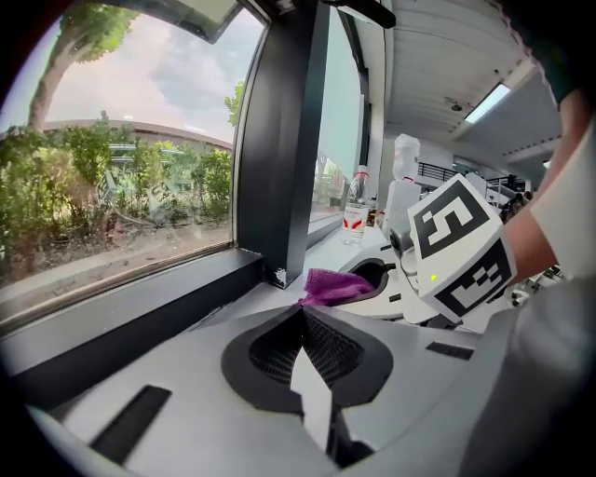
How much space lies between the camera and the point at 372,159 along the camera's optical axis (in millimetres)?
2191

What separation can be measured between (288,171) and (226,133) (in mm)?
149

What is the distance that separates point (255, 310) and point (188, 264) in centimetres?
11.9

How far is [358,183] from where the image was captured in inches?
19.03

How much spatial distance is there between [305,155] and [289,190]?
6.4cm

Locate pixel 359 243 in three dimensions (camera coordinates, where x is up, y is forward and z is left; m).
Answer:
(-0.025, 0.533, -0.244)

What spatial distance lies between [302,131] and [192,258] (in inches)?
9.83

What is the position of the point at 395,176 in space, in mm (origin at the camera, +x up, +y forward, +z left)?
(632, 1225, -1001)

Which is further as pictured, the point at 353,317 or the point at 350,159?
the point at 350,159

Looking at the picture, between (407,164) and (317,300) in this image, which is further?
(407,164)

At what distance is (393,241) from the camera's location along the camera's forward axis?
12.4 cm

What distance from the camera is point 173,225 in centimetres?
16.8

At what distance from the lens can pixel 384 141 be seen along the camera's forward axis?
2.044 meters

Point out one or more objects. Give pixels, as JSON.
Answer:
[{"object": "glass", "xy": [140, 168]}]

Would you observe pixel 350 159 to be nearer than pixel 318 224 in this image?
No

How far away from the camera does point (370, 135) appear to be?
2.097 metres

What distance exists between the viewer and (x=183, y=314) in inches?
4.63

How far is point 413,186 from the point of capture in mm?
1084
